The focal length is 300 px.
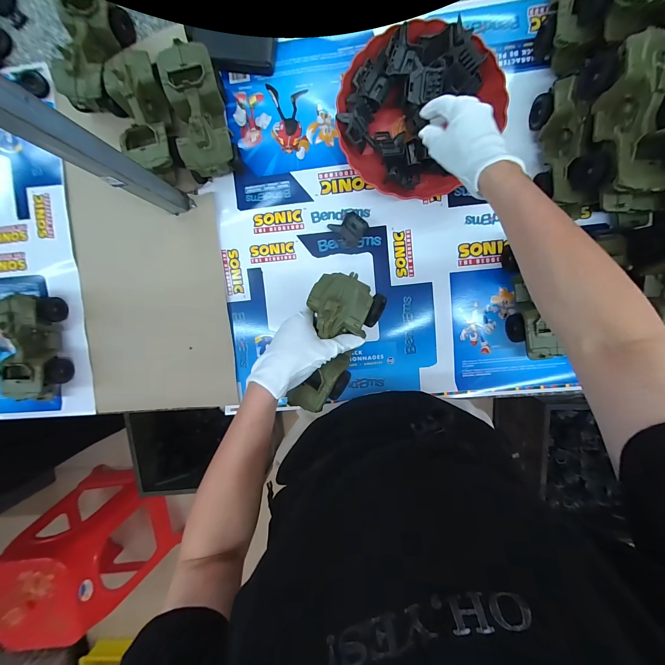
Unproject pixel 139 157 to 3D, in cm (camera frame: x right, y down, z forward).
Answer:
(-29.7, -27.0, 46.5)

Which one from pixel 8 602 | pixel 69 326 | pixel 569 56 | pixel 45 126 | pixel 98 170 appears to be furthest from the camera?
pixel 8 602

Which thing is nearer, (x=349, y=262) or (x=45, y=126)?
(x=45, y=126)

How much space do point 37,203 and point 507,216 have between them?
75.5 cm

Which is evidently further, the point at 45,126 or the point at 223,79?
the point at 223,79

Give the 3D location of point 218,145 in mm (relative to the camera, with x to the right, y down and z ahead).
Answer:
(-170, -279, 452)

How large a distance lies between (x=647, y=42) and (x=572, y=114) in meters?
0.09

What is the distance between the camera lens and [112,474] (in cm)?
135.1

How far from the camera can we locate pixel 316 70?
0.49m

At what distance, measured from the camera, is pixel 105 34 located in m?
0.47

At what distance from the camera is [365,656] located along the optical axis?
0.460 feet

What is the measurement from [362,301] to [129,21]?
2.015 feet

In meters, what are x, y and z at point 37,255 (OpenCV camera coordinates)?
(-0.540, -0.142, 0.552)

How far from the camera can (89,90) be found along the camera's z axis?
0.46 metres

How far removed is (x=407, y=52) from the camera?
0.44 meters

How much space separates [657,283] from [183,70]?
723mm

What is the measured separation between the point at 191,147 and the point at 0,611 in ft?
4.46

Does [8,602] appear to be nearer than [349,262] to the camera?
No

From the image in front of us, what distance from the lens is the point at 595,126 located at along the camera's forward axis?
1.276 ft

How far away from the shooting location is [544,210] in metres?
0.29

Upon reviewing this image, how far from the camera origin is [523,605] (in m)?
0.14

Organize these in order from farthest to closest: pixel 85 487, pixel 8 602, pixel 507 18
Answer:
pixel 85 487
pixel 8 602
pixel 507 18

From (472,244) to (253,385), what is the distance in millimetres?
411
